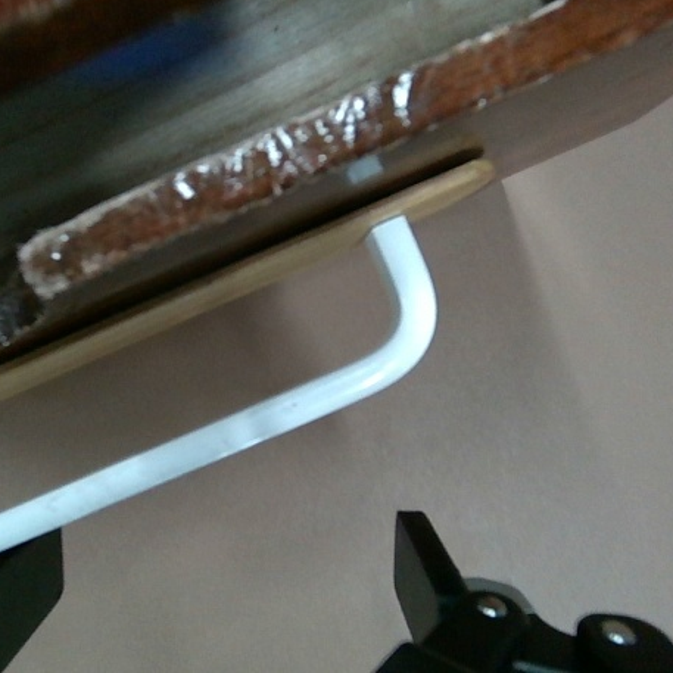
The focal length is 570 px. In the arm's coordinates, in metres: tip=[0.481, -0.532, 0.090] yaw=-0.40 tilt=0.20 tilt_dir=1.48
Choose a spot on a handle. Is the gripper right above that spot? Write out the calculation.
Handle: at (231, 438)
Where the gripper would land: (255, 483)
Offset right in the image ≈ 0.008 m (measured parallel to the ground, though from here the point appears left of the landing spot)
Offset up in the image ≈ 0.035 m
Image right, in the arm's axes = (cos(yaw), sin(yaw)) = (cos(-0.40), sin(-0.40)) = (0.921, -0.389)
Image up, in the arm's axes = (-sin(yaw), cos(yaw)) = (0.389, 0.921)
Move = offset right × image right + offset up × image up = 0.008 × (0.921, -0.389) + 0.035 × (0.389, 0.921) = (0.021, 0.029) m
New position = tip + move = (0.481, -0.532) + (0.021, 0.029) = (0.502, -0.503) m
Distance to move = √(0.021² + 0.029²) = 0.036 m
Lined up (within 0.02 m)? 0.036 ≥ 0.02, so no
